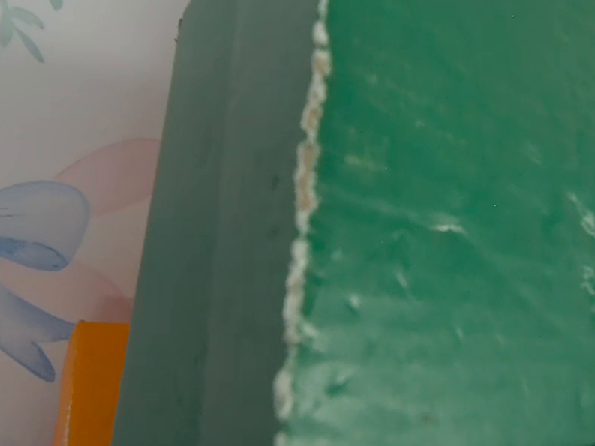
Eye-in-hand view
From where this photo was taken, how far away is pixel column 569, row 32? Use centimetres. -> Roughly 8.9 cm
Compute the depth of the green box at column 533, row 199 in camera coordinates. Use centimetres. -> Roughly 7.8 cm
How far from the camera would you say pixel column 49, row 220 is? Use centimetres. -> Roughly 36.1 cm
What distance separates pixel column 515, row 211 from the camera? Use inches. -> Roughly 3.0 in
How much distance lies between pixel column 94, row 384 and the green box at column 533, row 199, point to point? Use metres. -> Roughly 0.282 m
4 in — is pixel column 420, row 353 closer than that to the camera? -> Yes
